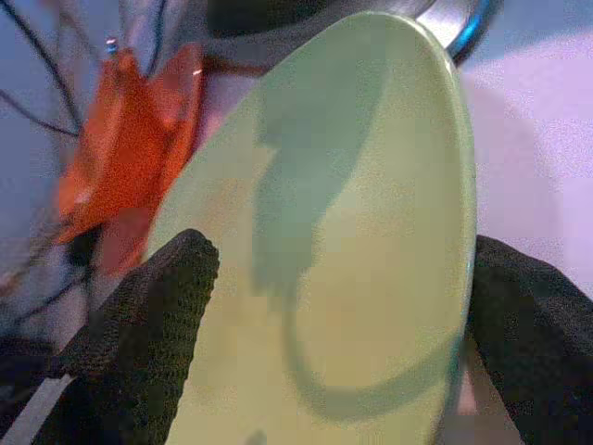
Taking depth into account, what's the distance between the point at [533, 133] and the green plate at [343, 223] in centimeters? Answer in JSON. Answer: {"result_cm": 6.5}
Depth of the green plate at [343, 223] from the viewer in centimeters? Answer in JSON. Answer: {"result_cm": 13.6}
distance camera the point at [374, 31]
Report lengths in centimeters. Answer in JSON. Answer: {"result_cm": 12.6}
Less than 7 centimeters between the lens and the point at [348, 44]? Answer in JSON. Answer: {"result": false}
